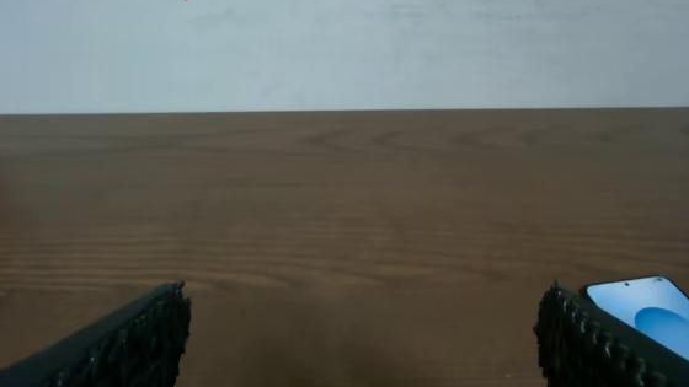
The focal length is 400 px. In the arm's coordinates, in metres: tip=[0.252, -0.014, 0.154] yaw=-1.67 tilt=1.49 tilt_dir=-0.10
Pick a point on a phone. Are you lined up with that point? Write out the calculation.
Phone: pixel (644, 301)
Going straight down, the gripper lands: below the image
Gap right in the image ~ 0.209 m
Gap up in the image ~ 0.137 m
Image right, in the arm's axes = (cos(yaw), sin(yaw)) = (cos(-1.67), sin(-1.67)) = (-0.099, -0.995)
Image up, in the arm's axes = (-sin(yaw), cos(yaw)) = (0.995, -0.099)
Move = gap right * image right + gap up * image up = 0.209 * (-0.099, -0.995) + 0.137 * (0.995, -0.099) = (0.116, -0.222) m
Target = tip + move = (0.252, -0.014) + (0.116, -0.222) = (0.368, -0.236) m
Distance to move = sqrt(0.116**2 + (-0.222)**2) = 0.250 m
Lined up (within 0.02 m)? 0.250 >= 0.02, so no
